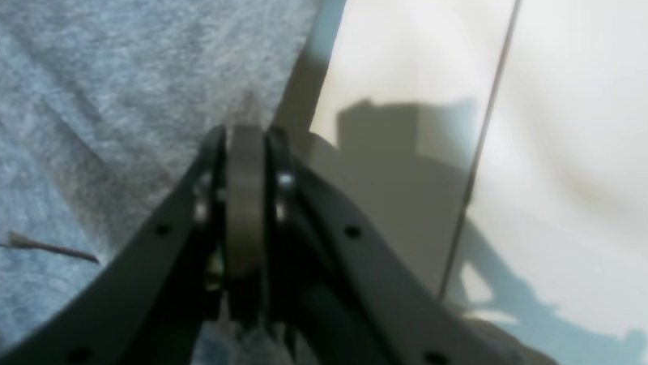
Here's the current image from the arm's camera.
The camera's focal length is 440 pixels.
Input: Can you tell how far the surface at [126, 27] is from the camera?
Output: About 0.130 metres.
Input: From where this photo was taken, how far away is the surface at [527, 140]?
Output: About 0.133 metres.
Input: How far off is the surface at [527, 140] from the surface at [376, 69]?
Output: About 0.046 metres.
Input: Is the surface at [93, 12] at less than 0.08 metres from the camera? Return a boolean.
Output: False
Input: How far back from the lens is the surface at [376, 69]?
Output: About 0.136 metres.
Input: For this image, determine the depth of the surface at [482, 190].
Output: About 0.139 metres.
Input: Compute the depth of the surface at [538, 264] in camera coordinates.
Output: About 0.141 metres.
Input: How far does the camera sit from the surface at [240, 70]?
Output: About 0.126 metres.
